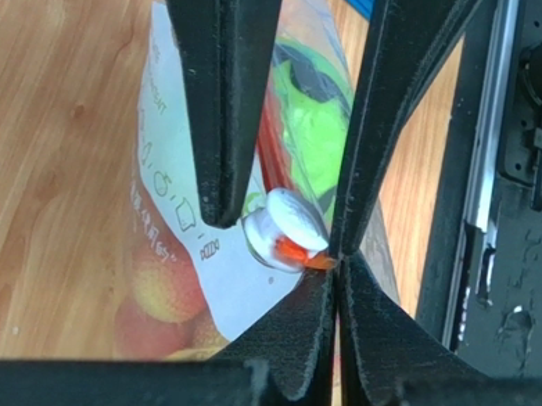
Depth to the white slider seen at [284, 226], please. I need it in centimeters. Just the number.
12.0
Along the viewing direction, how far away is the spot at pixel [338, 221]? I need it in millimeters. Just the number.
118
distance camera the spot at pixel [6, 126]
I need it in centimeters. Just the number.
37.1
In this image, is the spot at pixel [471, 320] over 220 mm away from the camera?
Yep
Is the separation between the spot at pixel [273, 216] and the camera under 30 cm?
Yep
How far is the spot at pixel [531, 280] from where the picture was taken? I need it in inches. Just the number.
18.4
